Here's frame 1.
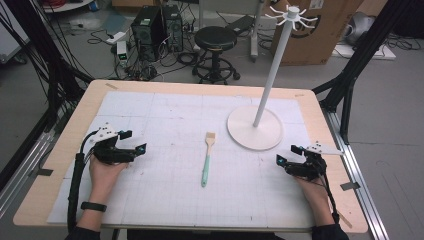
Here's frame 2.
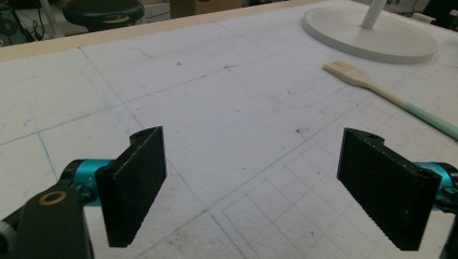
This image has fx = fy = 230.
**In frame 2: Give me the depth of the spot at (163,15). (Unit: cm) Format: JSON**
{"result_cm": 218.4}

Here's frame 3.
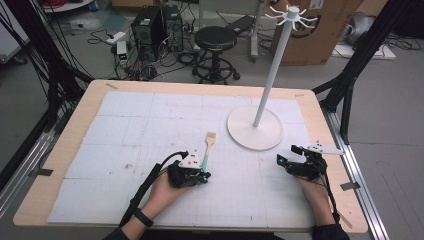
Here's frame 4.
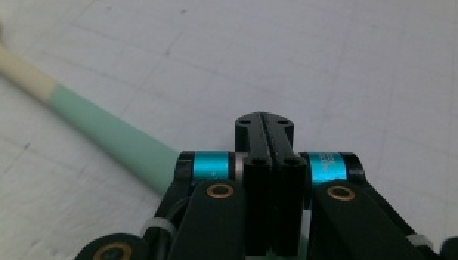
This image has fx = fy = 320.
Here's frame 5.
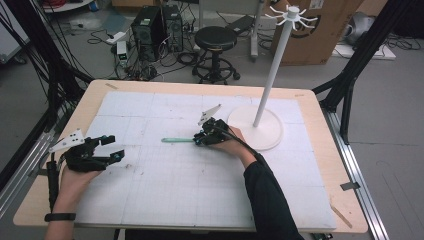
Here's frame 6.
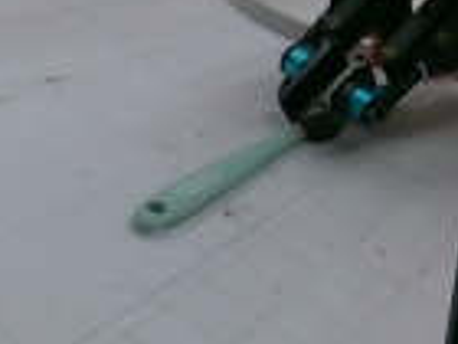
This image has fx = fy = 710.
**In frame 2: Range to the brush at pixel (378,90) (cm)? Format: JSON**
{"result_cm": 25.9}

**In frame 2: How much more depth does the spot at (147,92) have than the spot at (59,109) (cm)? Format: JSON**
{"result_cm": 3.1}

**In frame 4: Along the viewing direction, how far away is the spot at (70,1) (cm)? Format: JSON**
{"result_cm": 15.1}

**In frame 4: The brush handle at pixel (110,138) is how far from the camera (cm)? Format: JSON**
{"result_cm": 11.2}

